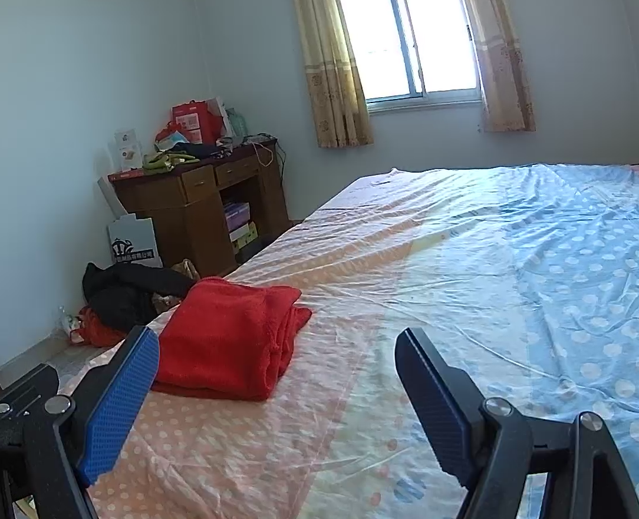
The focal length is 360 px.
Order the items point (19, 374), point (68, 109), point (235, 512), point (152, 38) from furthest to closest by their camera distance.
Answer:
point (152, 38)
point (68, 109)
point (19, 374)
point (235, 512)

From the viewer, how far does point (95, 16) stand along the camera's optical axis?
1.544 metres

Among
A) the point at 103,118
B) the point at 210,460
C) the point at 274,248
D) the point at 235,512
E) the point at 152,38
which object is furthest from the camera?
the point at 152,38

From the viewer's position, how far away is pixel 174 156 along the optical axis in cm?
171.7

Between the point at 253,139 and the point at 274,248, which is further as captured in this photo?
the point at 253,139

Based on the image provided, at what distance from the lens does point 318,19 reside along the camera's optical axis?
2.042 meters

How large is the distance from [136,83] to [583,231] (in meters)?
2.455

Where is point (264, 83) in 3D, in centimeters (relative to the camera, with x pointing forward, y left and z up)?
(244.3, 38.7, 130.5)

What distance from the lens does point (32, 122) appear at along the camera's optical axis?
1329 mm

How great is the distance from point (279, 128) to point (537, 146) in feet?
6.033

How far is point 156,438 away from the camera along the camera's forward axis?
34.3cm

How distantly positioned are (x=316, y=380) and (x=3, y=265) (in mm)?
1720

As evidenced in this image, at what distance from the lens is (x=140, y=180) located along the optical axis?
1.778 metres

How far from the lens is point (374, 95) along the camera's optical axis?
91.01 inches

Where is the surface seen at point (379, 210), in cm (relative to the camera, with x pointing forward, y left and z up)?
(105.5, -17.8, 14.2)

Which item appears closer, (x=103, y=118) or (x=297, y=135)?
(x=103, y=118)

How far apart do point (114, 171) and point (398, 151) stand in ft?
5.995

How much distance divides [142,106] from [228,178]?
796mm

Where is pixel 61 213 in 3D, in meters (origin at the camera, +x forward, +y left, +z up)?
(1.556, 1.362, 0.224)

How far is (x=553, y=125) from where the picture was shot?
6.007 ft

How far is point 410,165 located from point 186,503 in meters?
2.342

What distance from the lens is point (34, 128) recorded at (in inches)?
52.96

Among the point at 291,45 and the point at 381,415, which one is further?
the point at 291,45
